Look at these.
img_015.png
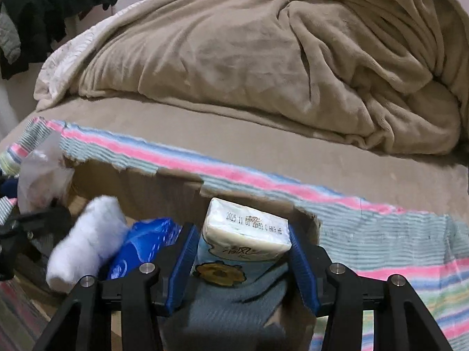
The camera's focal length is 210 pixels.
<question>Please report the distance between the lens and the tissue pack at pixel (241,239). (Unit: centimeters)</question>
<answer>9.3 centimeters.</answer>
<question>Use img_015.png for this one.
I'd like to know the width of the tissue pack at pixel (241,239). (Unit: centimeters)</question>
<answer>4.0 centimeters.</answer>
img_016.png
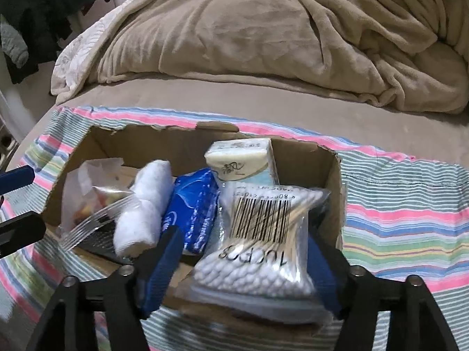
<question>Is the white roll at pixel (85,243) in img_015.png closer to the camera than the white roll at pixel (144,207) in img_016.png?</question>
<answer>Yes.</answer>
